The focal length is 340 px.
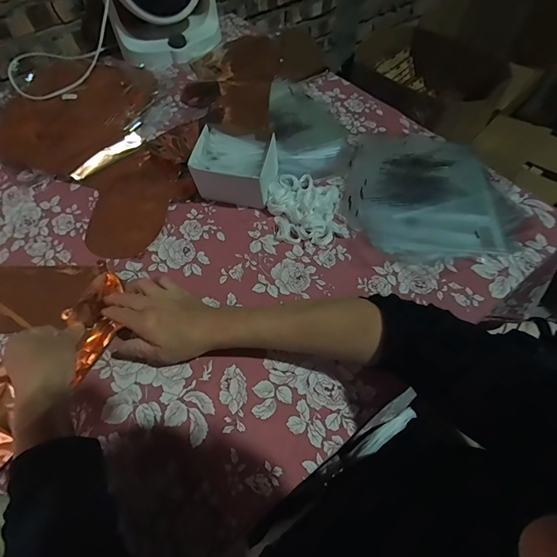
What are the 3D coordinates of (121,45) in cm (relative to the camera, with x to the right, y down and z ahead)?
(-37.0, -54.8, 80.3)

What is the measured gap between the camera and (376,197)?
0.555 meters

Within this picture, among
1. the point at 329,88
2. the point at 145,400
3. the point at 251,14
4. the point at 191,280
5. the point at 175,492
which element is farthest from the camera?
the point at 251,14

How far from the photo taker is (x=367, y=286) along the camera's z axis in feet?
1.569

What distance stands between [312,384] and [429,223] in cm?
30.3

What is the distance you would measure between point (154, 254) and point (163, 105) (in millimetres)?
389

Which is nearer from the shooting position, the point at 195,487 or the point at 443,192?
the point at 195,487

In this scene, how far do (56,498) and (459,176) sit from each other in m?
0.658

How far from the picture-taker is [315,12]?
119.1 cm

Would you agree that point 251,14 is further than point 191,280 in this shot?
Yes

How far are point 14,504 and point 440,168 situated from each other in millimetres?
684

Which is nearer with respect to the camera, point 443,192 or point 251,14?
point 443,192

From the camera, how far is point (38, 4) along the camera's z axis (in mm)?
763

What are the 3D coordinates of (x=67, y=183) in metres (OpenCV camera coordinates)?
(-0.378, -0.171, 0.612)

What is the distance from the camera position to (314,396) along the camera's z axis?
404mm

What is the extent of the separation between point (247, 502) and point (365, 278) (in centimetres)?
30.8

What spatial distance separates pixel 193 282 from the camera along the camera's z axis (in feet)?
1.625

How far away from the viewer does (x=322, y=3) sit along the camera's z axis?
1185 millimetres

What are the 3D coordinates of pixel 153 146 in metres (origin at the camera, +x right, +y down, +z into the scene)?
(-0.242, -0.255, 0.661)

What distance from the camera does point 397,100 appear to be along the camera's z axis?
117.4 centimetres

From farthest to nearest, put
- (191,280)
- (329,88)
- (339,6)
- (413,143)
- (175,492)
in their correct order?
(339,6) → (329,88) → (413,143) → (191,280) → (175,492)

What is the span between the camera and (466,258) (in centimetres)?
48.9
